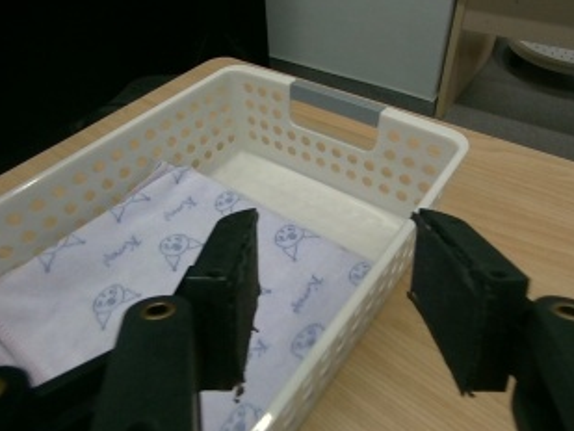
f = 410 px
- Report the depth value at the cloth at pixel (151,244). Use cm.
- 27.9 cm.
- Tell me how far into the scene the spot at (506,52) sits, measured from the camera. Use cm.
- 171.7 cm.
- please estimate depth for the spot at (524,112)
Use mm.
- 1404 mm.
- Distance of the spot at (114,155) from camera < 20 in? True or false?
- True.
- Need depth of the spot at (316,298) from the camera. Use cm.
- 24.4 cm.
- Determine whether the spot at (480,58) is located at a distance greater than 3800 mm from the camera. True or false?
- False.
